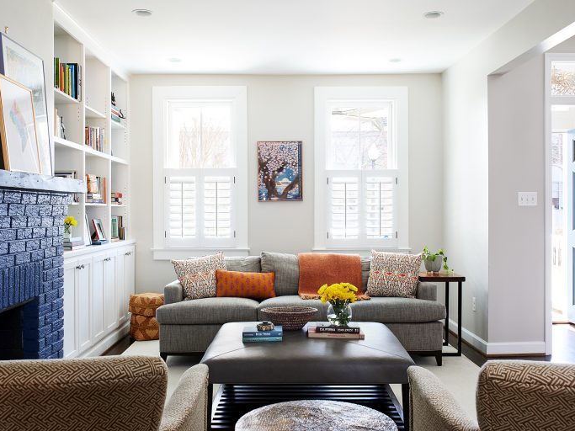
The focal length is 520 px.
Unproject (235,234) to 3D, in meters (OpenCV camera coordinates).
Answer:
(-0.56, 0.20, 5.58)

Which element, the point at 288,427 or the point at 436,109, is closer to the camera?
the point at 288,427

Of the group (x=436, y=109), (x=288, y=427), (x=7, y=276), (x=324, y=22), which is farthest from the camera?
(x=436, y=109)

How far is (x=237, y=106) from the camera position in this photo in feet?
18.3

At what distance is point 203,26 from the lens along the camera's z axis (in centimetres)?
411

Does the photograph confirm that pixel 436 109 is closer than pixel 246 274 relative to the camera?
No

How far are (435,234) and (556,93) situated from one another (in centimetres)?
180

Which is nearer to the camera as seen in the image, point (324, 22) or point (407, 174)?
point (324, 22)

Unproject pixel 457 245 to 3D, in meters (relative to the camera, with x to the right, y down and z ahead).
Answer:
(1.70, 0.30, 5.26)

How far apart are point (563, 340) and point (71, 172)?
4.64 meters

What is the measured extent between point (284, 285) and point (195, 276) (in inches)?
33.1

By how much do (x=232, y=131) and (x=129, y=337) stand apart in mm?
2355

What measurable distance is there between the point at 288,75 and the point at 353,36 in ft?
4.39

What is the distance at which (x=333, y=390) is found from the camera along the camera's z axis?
2.93 m

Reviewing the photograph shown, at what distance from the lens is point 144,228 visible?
557 centimetres

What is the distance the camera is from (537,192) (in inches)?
177

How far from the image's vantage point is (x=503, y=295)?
14.7ft

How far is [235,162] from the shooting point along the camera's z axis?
18.3 ft

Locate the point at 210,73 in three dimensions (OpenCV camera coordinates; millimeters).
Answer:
(-821, -1503, 5547)

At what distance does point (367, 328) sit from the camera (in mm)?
3595

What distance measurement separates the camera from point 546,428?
3.96 feet

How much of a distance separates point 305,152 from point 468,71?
1.78 m

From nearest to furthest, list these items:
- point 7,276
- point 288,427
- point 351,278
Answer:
point 288,427, point 7,276, point 351,278
